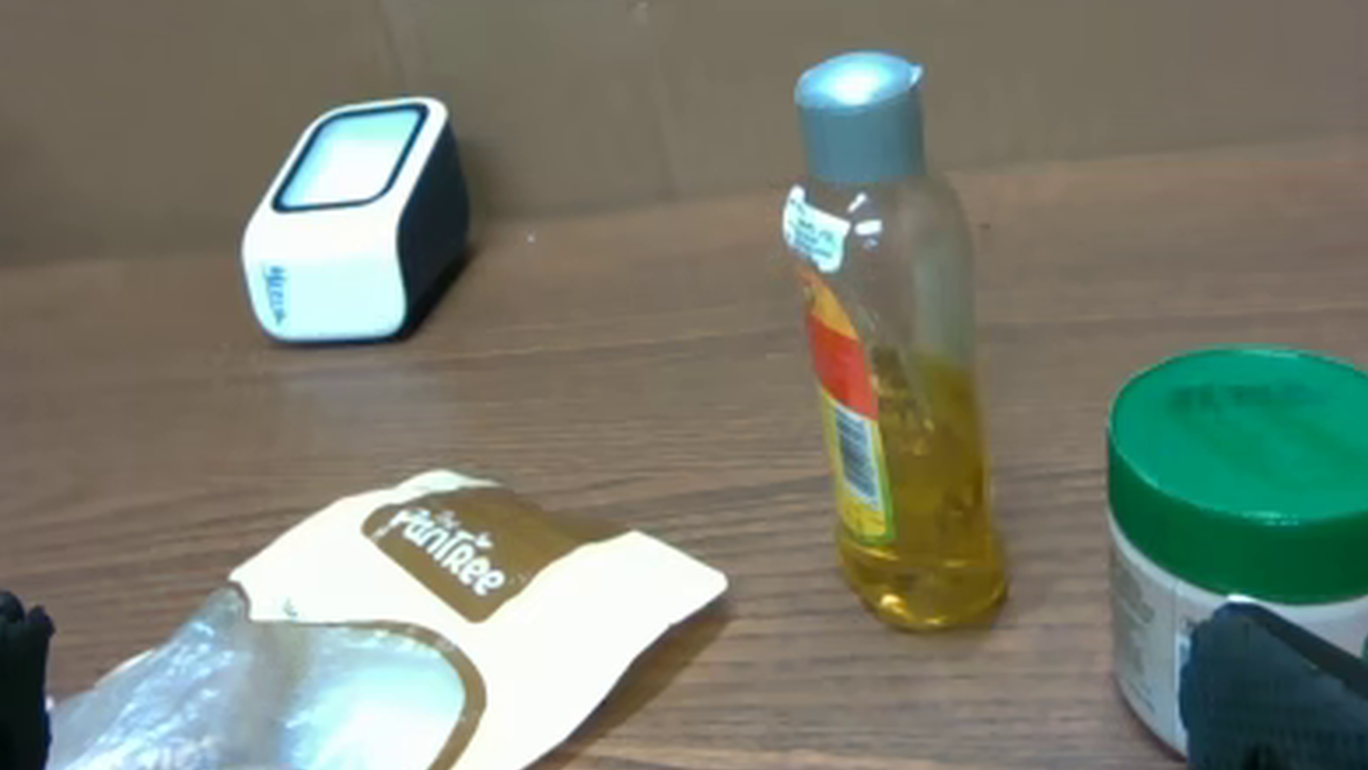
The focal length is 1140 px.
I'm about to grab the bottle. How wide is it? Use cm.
4.3 centimeters
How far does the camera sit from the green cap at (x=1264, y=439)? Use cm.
25.3 centimeters
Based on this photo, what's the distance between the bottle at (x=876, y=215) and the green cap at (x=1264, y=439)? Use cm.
10.1 centimeters
